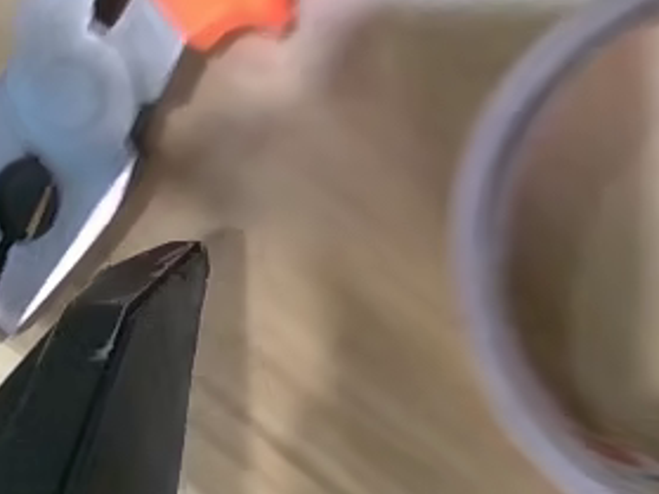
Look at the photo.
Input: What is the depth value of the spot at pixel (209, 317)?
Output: 152 millimeters.
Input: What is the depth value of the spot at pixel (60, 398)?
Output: 92 millimeters.
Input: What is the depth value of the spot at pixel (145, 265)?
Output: 121 millimeters.
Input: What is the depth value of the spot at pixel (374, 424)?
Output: 151 millimeters.
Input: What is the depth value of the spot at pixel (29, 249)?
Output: 140 millimeters.
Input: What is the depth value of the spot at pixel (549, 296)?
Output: 145 millimeters.
